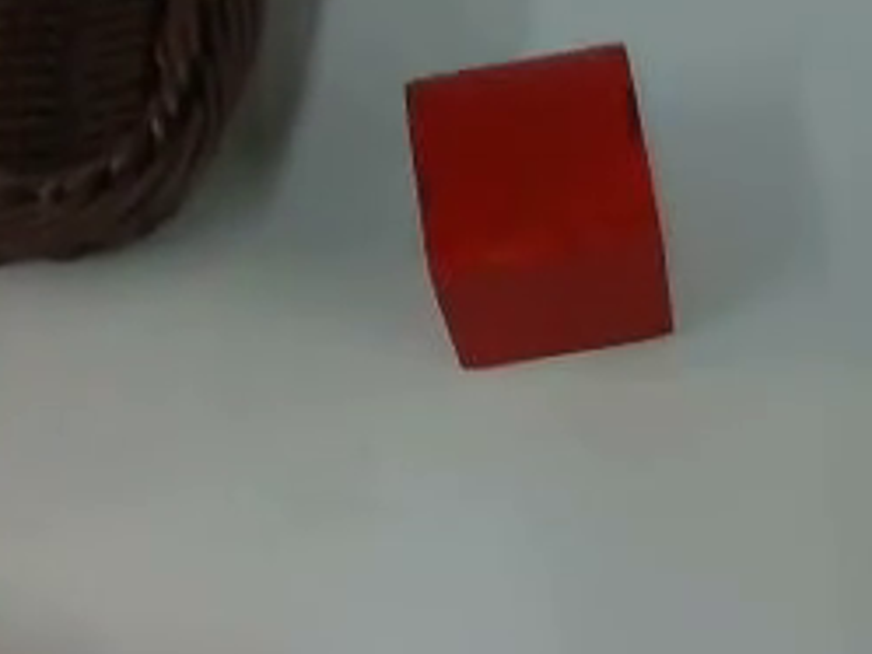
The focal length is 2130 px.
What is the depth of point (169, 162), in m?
0.43
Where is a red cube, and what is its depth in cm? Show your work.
Pixel: (544, 246)
Opposite edges: (512, 63), (563, 352)
Size in the image = √((563 − 512)² + (352 − 63)²) = 293 px
True size ≈ 6.5 cm
Depth = focal length × true size / size in the image = 2130 × 6.5 / 293 = 47.3 cm
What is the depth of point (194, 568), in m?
0.47
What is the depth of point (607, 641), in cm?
45.5
